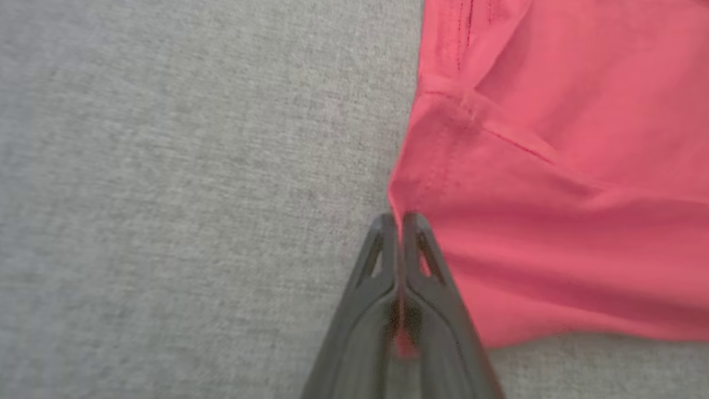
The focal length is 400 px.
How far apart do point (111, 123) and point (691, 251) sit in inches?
7.45

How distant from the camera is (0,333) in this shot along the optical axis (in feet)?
0.290

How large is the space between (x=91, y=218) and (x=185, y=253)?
0.077 ft

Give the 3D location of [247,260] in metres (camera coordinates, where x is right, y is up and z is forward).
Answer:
(-0.026, -0.015, 0.103)

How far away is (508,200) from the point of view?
119 mm

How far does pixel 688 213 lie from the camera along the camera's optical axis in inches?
5.15

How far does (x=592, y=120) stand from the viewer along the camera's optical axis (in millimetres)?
148

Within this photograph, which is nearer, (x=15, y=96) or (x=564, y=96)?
(x=15, y=96)

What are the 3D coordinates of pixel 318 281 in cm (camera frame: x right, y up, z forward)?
(-0.9, -2.1, 10.3)

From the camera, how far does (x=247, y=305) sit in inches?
3.88

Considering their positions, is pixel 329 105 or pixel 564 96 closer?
pixel 329 105

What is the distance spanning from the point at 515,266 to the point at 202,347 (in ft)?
0.277

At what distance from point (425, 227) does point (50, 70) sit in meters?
0.112

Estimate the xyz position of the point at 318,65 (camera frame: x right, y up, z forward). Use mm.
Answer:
(-12, 44, 134)

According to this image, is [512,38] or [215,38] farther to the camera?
[512,38]

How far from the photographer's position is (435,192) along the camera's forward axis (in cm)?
11.8

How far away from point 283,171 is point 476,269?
2.44 inches

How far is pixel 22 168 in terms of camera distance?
103mm

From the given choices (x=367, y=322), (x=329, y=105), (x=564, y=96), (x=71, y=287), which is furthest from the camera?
(x=564, y=96)

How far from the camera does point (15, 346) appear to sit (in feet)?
0.289

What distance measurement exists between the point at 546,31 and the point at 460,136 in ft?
0.284

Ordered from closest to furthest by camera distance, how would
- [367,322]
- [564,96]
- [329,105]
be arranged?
[367,322] → [329,105] → [564,96]

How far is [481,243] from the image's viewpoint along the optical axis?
11.6 cm
